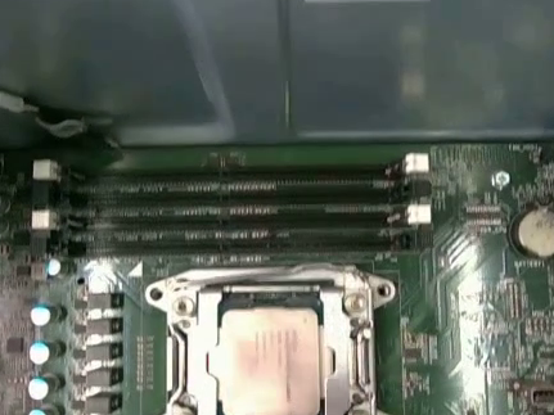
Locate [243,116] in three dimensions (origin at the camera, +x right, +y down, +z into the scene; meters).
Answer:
(-0.012, -0.034, 0.196)

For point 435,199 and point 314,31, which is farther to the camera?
point 435,199

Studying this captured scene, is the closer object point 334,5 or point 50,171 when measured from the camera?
point 334,5

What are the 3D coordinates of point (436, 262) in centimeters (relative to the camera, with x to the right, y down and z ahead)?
(6.7, 2.3, 21.0)

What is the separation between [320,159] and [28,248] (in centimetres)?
12.8

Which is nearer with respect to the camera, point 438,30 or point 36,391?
point 438,30

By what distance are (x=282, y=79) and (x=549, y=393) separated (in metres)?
0.15

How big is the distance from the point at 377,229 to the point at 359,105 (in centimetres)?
5.3

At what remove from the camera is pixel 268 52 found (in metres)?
0.15

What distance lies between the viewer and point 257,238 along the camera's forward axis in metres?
0.21

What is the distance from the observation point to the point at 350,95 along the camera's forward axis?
0.18 meters

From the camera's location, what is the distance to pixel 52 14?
0.13m

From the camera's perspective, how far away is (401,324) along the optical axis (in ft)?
0.68

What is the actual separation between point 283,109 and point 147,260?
0.276 ft

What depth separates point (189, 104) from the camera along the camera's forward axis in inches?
7.41

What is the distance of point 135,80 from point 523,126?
0.499 ft

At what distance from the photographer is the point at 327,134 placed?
21.5cm

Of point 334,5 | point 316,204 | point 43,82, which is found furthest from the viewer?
point 316,204

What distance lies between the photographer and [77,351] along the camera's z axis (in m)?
0.20

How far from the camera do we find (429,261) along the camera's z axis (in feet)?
0.69

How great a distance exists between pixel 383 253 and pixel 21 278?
0.15 m

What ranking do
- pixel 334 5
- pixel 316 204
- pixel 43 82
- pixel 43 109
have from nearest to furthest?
1. pixel 334 5
2. pixel 43 82
3. pixel 43 109
4. pixel 316 204

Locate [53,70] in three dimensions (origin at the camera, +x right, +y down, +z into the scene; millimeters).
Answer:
(-69, -42, 162)
